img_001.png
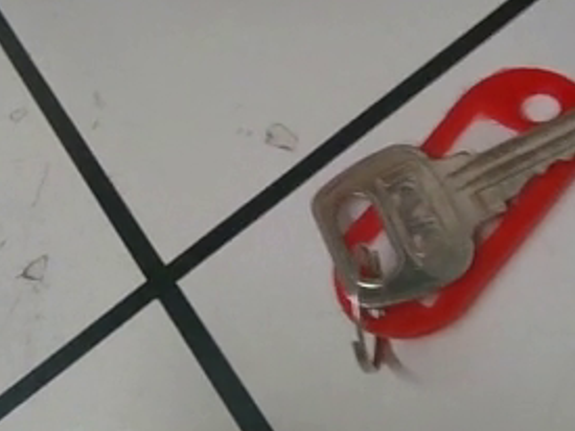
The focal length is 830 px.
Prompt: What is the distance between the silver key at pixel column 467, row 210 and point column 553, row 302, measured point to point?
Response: 1.8 cm

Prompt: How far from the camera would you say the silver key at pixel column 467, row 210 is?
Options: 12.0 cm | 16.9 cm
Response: 12.0 cm

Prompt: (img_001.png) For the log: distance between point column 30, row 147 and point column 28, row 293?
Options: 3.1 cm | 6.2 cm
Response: 3.1 cm

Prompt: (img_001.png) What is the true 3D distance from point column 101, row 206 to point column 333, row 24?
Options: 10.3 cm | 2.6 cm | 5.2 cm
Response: 5.2 cm

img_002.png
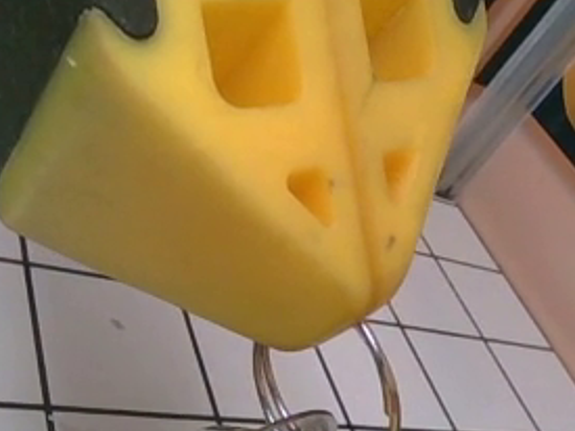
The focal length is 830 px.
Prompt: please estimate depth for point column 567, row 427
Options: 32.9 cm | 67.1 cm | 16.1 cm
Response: 67.1 cm

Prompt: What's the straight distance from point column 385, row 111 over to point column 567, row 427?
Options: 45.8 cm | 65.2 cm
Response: 65.2 cm

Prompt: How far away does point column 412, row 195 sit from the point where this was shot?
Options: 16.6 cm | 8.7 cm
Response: 8.7 cm

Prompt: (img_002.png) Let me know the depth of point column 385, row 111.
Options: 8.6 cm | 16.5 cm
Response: 8.6 cm

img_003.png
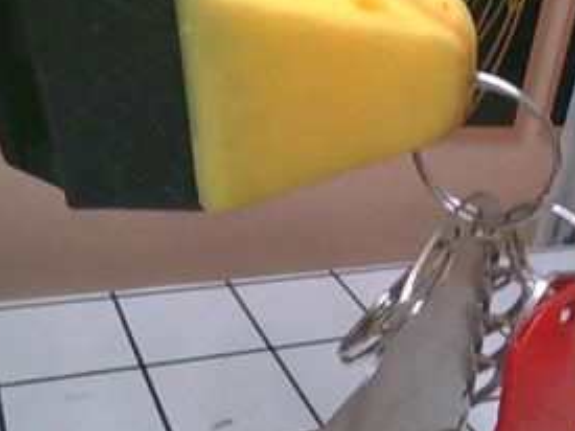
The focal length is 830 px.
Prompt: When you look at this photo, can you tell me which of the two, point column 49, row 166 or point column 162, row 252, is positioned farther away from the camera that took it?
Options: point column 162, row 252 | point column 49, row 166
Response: point column 162, row 252

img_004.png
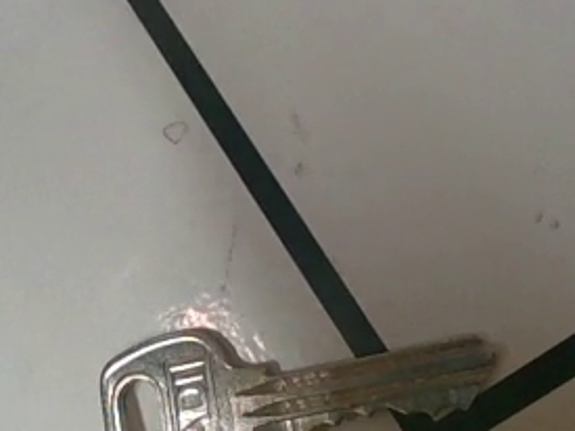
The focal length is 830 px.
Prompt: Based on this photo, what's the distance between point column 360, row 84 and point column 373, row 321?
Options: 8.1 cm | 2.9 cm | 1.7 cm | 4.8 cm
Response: 2.9 cm

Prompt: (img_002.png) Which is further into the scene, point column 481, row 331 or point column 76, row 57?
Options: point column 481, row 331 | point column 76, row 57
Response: point column 481, row 331

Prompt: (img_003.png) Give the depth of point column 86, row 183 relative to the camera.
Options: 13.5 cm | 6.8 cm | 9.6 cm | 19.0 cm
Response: 13.5 cm

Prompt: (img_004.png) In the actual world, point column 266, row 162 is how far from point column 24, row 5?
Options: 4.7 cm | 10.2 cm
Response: 4.7 cm

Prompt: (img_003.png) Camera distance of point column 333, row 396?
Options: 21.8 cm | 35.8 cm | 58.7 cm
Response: 58.7 cm

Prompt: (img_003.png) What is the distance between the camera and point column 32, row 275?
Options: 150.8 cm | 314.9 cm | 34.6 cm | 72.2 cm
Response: 72.2 cm

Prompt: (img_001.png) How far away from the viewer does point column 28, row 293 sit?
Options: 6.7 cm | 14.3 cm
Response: 14.3 cm

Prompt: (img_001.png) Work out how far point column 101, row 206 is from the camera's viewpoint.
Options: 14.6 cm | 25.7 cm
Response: 14.6 cm

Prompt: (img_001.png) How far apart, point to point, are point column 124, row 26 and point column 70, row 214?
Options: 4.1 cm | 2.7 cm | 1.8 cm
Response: 4.1 cm

